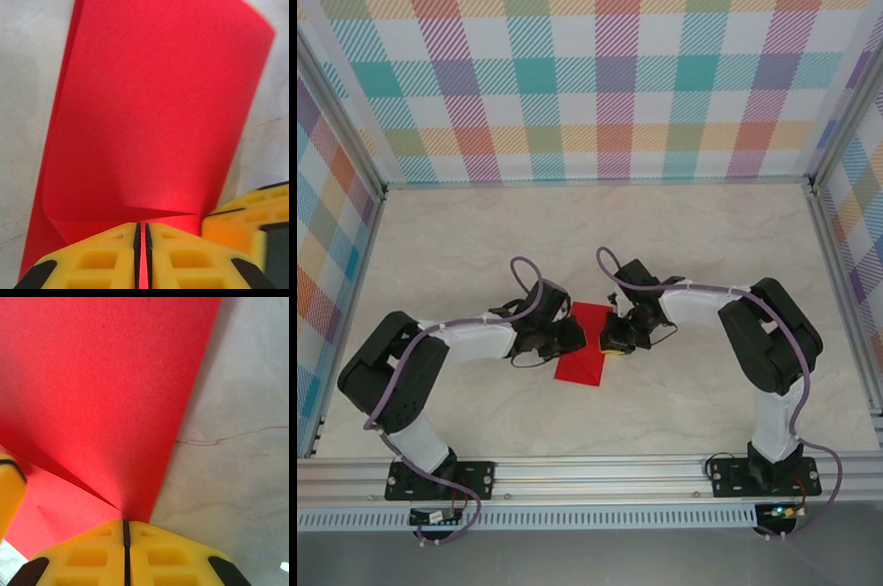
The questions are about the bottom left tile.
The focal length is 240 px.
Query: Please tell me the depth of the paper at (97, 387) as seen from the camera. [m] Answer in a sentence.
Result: Looking through the camera, the paper at (97, 387) is about 0.070 meters away.
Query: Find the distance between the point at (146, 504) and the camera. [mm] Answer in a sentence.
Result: The point at (146, 504) has a depth from the camera of 81 millimeters.
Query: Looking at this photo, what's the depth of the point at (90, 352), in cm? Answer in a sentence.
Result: The camera is separated from the point at (90, 352) by 6.6 centimeters.
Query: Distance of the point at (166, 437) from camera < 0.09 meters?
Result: yes
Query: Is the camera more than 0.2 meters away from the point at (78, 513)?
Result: no
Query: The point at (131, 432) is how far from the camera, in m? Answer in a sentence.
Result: The estimated depth of the point at (131, 432) from the camera is 0.071 meters.
